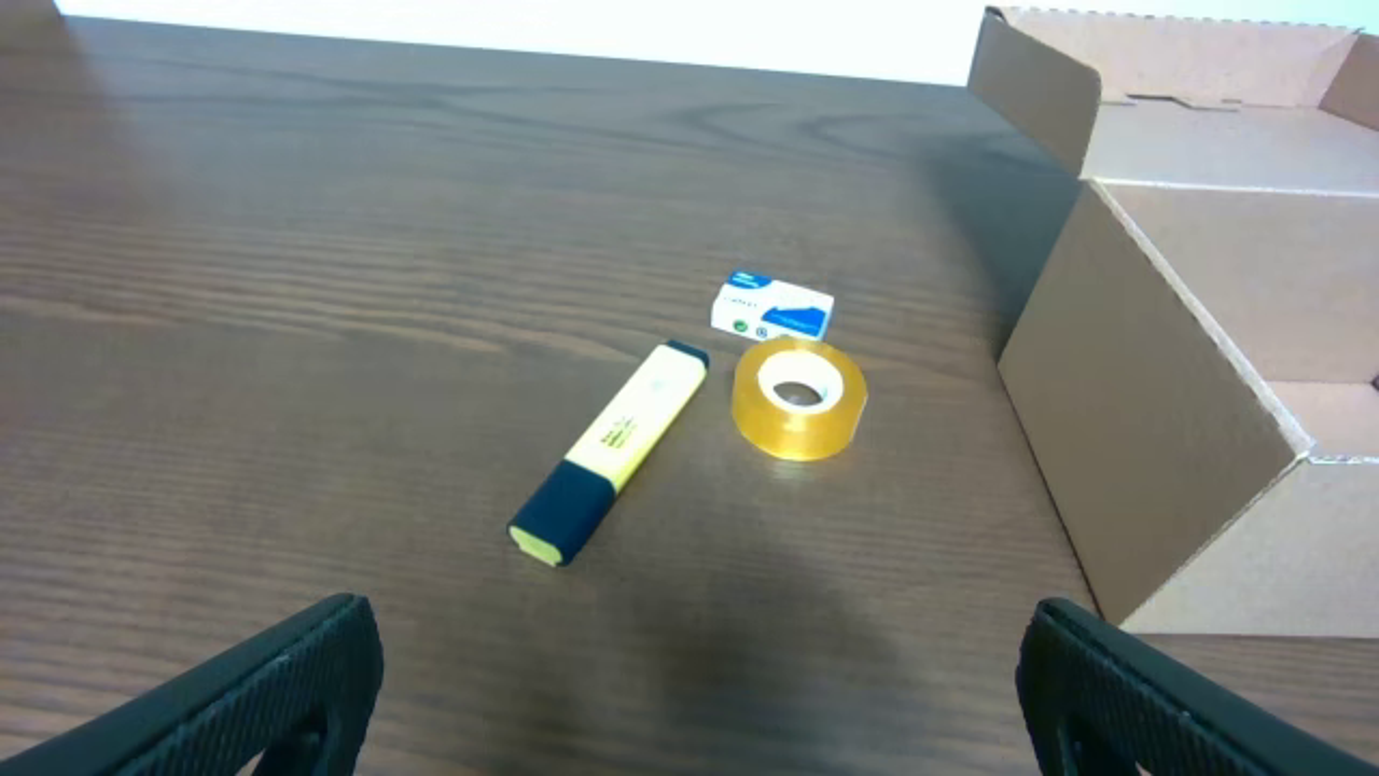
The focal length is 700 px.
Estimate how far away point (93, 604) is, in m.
0.23
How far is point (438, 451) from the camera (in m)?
0.28
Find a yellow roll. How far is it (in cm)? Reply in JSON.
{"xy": [802, 432], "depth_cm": 28.1}
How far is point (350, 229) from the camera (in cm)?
38.1
